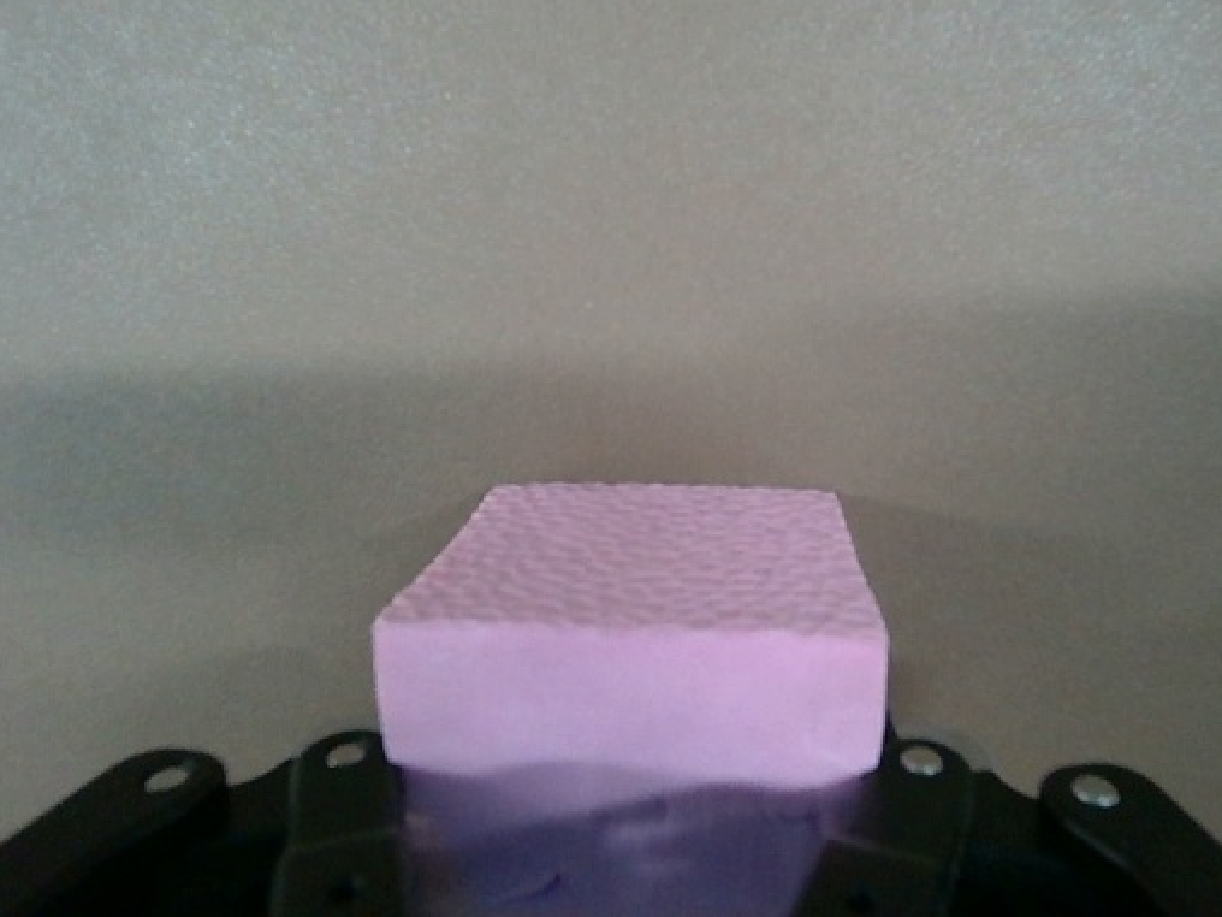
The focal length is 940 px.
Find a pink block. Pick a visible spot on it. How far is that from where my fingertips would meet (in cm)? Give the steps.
Where the fingertips would meet: pixel (658, 702), depth ≈ 16.4 cm
Pink block: pixel (631, 643), depth ≈ 10.4 cm
Forward = object depth - fingertip depth = 10.4 - 16.4 = -6.0 cm
Right of the fingertips ≈ 0.1 cm
Down from the fingertips ≈ -2.9 cm
Straight-line distance = √(forward² + right² + down²) = √((-6.0)² + 0.1² + (-2.9)²) = 6.7 cm
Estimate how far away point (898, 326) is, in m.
0.16
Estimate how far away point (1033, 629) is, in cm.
16.4
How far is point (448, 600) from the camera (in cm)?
11.1
